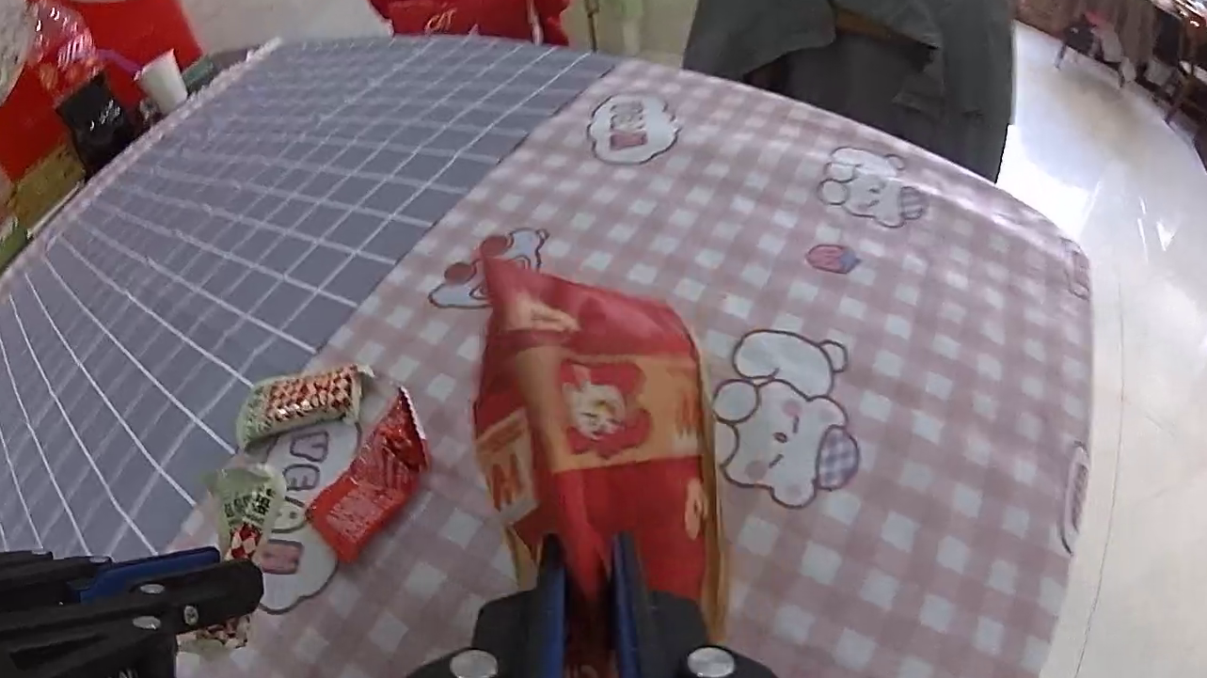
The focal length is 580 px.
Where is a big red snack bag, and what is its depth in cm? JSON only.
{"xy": [588, 416], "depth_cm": 12.6}
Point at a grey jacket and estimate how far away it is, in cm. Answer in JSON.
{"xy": [933, 85], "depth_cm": 62.2}
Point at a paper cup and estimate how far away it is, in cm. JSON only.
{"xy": [160, 76], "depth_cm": 59.9}
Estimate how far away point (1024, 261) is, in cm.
24.3
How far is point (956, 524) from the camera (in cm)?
17.9
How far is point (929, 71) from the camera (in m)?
0.61
